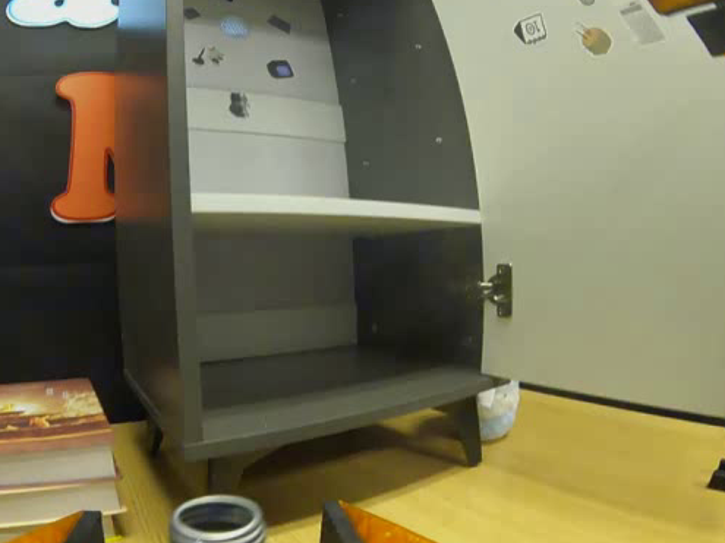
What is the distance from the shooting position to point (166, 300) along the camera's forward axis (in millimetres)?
361

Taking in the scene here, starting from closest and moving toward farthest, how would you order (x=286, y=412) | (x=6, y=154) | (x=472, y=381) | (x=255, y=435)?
(x=255, y=435), (x=286, y=412), (x=472, y=381), (x=6, y=154)

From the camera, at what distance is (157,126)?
364mm

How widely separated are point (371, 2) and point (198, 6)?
29.0 cm

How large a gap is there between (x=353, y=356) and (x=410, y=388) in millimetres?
183

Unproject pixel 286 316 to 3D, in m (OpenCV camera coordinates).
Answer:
(-0.114, 0.077, 0.706)

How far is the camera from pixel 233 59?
0.688 m

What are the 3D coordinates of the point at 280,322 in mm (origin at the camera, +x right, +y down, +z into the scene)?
(-122, 87, 700)

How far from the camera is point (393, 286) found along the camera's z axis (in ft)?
2.274

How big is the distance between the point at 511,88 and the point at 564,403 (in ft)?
2.056

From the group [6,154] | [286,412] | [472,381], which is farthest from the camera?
[6,154]

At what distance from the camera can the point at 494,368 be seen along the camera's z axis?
1.742 feet

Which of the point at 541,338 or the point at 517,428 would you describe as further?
the point at 517,428

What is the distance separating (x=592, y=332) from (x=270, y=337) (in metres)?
0.457

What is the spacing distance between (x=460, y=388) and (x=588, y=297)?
0.178 metres

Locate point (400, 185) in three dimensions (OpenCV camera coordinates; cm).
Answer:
(6.0, -14.2, 68.6)

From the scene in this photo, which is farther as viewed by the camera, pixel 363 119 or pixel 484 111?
pixel 363 119

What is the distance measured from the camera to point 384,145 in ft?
2.321

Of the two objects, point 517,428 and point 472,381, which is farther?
point 517,428

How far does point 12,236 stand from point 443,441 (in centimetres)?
78.2

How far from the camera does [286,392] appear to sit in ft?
1.633

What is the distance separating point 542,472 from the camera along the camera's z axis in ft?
1.763

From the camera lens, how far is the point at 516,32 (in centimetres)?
46.5
